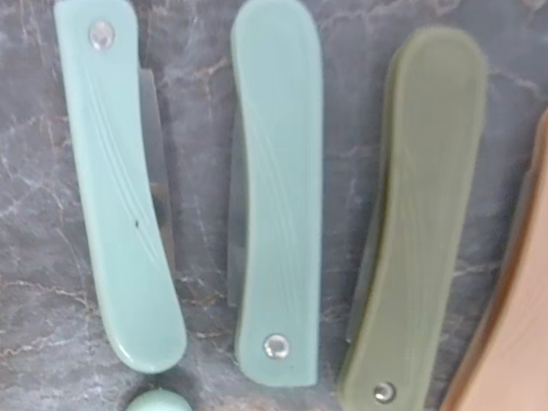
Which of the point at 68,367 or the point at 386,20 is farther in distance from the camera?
the point at 386,20

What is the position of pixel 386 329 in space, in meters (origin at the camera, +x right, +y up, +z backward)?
(0.028, -0.032, -0.147)

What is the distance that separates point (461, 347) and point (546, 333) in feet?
0.063

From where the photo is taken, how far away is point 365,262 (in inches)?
5.95

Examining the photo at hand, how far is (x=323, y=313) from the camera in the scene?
0.152 meters

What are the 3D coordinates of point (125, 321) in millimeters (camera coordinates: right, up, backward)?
(-41, -30, -130)

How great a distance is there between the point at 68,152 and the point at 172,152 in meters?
0.030

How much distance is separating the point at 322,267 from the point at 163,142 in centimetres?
5.7

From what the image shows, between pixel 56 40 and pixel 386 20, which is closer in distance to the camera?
pixel 56 40

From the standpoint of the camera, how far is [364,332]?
14.6cm

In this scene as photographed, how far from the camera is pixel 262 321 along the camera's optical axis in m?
0.139

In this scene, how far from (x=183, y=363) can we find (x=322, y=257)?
49mm

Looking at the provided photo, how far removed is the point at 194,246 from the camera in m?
0.144

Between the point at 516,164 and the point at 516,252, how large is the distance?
2.3cm

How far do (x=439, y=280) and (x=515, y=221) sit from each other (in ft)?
0.091

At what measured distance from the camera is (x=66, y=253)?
0.444 ft

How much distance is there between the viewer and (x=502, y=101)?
0.535 feet

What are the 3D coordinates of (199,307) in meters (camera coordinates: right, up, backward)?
(-0.022, -0.028, -0.144)

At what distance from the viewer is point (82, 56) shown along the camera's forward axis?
129mm

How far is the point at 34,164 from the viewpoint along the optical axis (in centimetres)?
13.4
